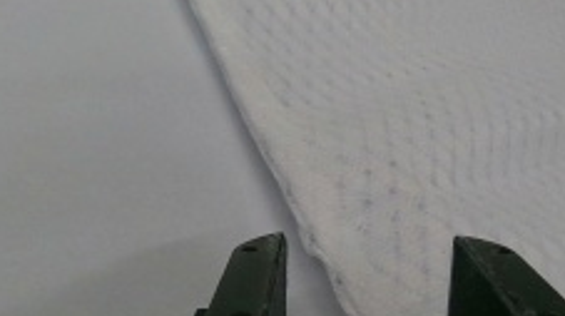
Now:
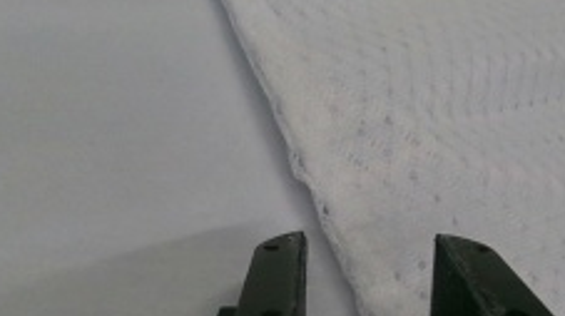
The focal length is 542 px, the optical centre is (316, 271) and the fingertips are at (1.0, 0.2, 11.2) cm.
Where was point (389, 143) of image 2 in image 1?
[396, 211]
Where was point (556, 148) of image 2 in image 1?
[564, 207]
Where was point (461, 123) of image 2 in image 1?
[465, 189]
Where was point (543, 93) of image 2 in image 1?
[548, 155]
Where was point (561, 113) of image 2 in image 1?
out of view
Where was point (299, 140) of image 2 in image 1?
[309, 217]
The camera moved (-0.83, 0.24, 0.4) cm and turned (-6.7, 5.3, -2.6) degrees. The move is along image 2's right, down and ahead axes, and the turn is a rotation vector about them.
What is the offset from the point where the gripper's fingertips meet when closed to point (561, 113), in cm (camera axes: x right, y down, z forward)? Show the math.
Match in image 1: out of view, so can't triangulate
Estimated depth: about 17.6 cm
Right of the camera = (x - centre x) * depth / focal length = (561 - 316) * 17.6 / 542 = 8.0 cm
Down from the camera = (y - centre y) * depth / focal length = (113 - 271) * 17.6 / 542 = -5.1 cm
From the fingertips = (right, down, depth) - fingertips = (8.0, -5.1, 17.6) - (1.0, 0.2, 11.2) = (7.0, -5.3, 6.4) cm
If I closed now, would that point be between the fingertips? no
